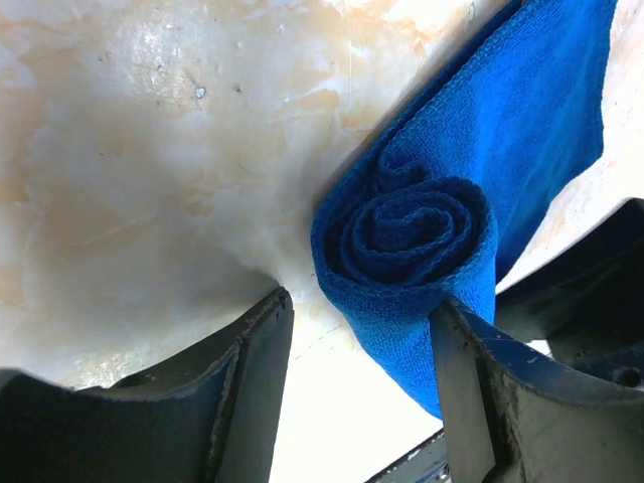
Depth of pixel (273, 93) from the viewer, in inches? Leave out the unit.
4.4
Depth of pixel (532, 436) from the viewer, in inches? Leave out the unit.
2.3
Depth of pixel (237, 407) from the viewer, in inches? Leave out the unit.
3.3
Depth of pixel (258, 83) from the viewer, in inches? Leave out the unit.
4.2
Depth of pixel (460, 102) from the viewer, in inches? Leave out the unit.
5.8
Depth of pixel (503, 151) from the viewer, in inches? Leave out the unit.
7.3
